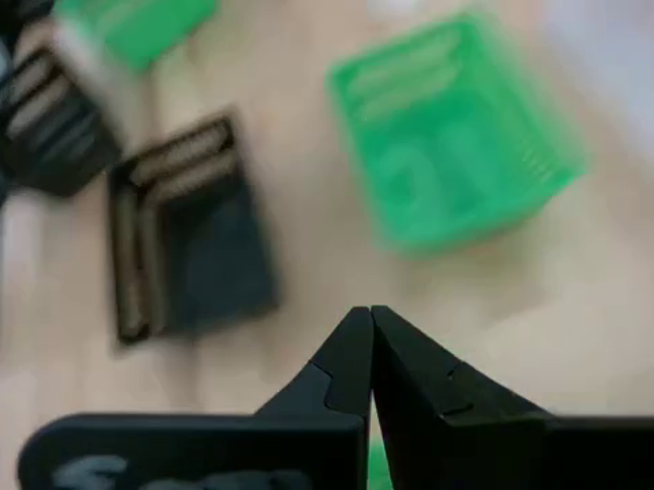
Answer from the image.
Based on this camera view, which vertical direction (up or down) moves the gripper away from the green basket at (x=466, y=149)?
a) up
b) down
b
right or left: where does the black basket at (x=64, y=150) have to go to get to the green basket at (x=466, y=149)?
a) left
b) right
b
